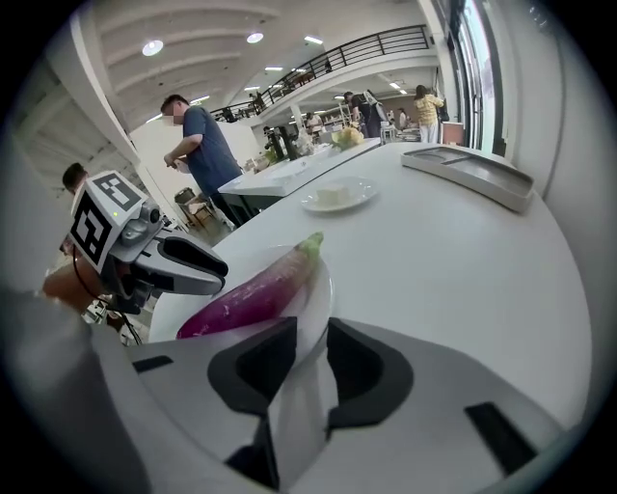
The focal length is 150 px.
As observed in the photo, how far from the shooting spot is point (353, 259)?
166 millimetres

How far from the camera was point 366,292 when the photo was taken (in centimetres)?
13.1

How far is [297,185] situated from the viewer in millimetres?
404

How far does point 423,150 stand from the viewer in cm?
33.4

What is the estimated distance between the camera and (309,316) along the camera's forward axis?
0.438 feet

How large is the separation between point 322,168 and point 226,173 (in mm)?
916

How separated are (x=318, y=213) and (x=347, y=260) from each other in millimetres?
129

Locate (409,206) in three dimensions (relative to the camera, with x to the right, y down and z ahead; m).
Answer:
(0.156, -0.066, 0.202)

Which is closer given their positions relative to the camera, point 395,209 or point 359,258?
point 359,258

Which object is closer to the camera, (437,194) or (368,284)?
(368,284)

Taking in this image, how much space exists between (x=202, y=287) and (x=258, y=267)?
71mm

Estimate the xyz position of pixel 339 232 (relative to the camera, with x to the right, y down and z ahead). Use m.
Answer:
(0.041, -0.023, 0.208)

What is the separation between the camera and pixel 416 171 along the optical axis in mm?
291

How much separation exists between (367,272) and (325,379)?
0.106 m

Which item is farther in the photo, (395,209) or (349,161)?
(349,161)

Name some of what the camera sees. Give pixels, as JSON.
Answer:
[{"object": "purple eggplant", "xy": [256, 288]}]

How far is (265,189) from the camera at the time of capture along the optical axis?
17.11 inches

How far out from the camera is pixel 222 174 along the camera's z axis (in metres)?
0.945
